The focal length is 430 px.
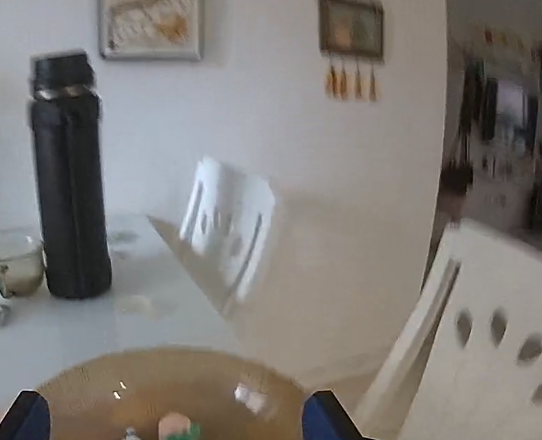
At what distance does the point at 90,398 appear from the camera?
349 mm

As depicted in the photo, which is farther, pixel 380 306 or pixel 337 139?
pixel 380 306

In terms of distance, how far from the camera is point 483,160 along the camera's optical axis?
3.735 meters

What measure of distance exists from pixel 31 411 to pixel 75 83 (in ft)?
1.884

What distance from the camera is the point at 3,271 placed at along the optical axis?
1.900ft

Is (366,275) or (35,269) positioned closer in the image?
(35,269)

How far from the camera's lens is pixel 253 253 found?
2.532ft

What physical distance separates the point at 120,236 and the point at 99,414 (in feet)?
2.086

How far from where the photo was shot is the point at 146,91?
3.401ft

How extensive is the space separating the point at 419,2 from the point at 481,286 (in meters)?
1.184

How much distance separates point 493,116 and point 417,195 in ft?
9.236

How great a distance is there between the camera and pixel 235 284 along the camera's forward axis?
2.593 feet

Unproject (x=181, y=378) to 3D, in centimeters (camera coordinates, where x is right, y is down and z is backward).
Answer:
(-8.3, 15.2, -38.7)

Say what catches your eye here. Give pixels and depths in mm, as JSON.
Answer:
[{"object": "bowl", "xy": [91, 384], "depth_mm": 354}]

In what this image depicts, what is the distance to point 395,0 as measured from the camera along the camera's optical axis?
4.271 ft

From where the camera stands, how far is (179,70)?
41.77 inches

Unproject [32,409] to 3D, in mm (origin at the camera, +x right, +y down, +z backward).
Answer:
(-59, 47, -88)

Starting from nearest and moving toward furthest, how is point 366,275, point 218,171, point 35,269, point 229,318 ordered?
1. point 35,269
2. point 229,318
3. point 218,171
4. point 366,275
